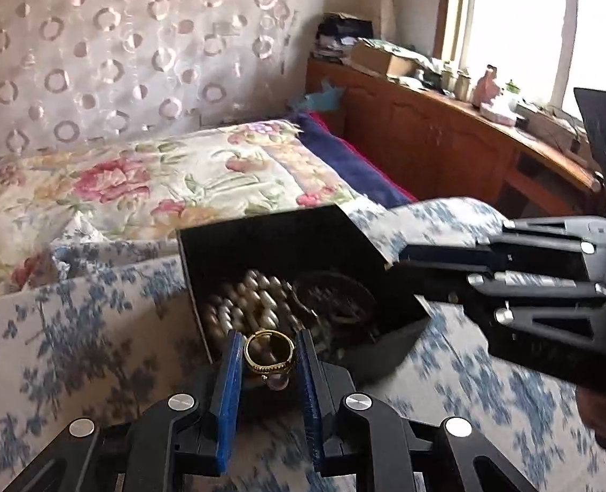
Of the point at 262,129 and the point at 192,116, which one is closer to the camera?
the point at 262,129

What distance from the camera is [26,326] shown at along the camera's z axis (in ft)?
0.620

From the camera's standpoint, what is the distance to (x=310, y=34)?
1.900 metres

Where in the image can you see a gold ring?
(270, 351)

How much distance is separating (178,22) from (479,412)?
81.12 inches

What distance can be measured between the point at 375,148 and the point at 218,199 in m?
1.171

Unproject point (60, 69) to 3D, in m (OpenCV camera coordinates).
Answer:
(-1.293, -1.002, 1.238)

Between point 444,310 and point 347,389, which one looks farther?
point 444,310

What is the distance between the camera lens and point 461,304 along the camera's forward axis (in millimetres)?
135

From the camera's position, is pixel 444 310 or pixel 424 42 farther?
pixel 424 42

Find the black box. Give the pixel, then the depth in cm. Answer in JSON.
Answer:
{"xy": [270, 237], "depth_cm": 24.9}

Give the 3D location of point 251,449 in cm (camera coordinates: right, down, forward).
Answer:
(-2.7, 11.7, 16.1)

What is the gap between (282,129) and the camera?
4.398 feet

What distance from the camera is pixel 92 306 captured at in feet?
0.721

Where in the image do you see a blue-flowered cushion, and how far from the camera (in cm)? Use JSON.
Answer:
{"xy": [68, 333], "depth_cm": 19.6}

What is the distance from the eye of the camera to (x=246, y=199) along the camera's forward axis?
35.06 inches

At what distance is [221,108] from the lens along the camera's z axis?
192.2 centimetres

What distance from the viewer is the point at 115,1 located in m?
1.191

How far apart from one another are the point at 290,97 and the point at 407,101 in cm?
91.9

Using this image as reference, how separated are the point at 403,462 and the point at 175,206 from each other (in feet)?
2.832
